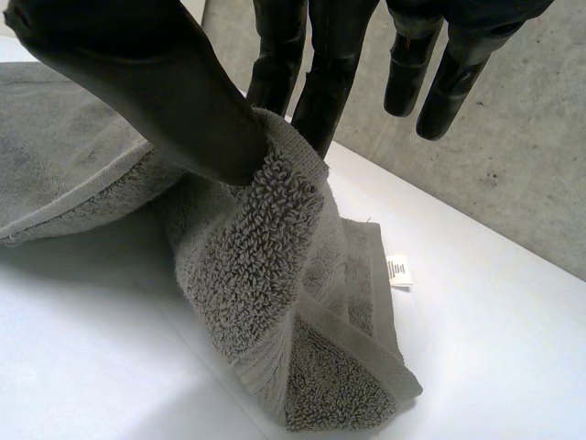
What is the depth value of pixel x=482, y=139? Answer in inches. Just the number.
22.8

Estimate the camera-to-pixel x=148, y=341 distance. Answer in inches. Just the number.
7.8

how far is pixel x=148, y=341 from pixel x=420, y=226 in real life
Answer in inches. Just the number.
15.6

